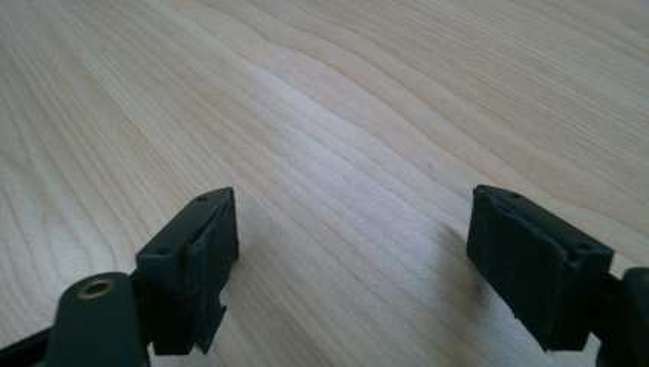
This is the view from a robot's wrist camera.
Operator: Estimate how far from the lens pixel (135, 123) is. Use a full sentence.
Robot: From the lens, pixel (135, 123) is about 5.1 in away.
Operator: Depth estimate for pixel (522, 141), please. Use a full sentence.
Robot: From the lens, pixel (522, 141) is about 5.0 in away.
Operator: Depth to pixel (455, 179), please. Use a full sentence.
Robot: Along the camera's viewing axis, pixel (455, 179) is 4.7 in out.
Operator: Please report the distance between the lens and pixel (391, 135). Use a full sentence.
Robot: Pixel (391, 135) appears at a camera distance of 5.0 in.
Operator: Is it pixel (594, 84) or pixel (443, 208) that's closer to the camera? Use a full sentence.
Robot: Looking at pixel (594, 84) and pixel (443, 208), the camera sits closer to pixel (443, 208).
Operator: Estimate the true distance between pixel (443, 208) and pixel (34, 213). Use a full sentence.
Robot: The distance of pixel (443, 208) from pixel (34, 213) is about 5.4 in.
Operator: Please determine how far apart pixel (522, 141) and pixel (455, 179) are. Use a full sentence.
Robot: A straight line from pixel (522, 141) to pixel (455, 179) would be 1.3 in long.
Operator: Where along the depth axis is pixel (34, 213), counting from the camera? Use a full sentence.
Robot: Relative to the camera, pixel (34, 213) sits at a depth of 4.4 in.
